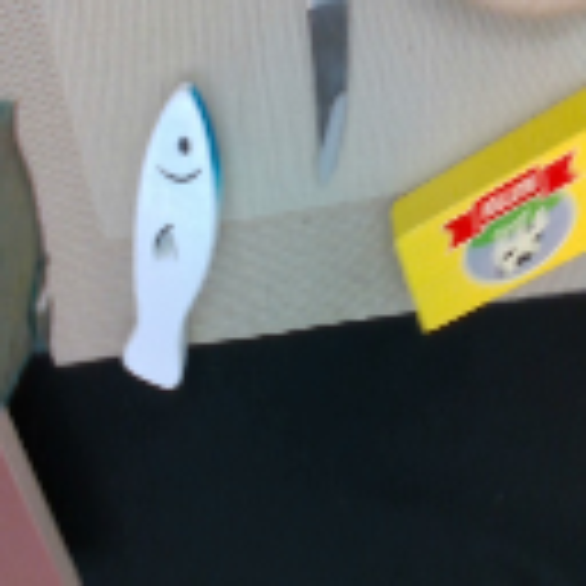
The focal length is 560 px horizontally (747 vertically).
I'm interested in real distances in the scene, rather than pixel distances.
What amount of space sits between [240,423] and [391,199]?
107mm

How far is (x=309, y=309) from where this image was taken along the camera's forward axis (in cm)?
24.7

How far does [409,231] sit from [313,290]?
0.159ft

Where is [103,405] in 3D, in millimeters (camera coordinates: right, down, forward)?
(-86, 36, 254)

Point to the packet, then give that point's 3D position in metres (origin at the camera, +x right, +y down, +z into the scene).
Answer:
(501, 240), at (0.081, -0.017, 0.218)

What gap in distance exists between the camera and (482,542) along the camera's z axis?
0.30m

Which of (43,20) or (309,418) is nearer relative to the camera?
(43,20)

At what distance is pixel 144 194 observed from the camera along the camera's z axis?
0.21 metres

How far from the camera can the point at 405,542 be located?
29.9 centimetres

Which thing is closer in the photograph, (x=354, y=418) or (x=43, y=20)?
(x=43, y=20)

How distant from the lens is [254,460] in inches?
10.84

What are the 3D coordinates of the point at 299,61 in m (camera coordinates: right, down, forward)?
(0.003, -0.065, 0.204)

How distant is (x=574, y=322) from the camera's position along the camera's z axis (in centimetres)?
25.0

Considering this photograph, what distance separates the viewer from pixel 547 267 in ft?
0.74

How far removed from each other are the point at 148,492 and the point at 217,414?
4.8 cm

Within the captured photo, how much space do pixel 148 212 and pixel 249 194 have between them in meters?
0.04

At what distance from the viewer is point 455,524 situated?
0.29 m
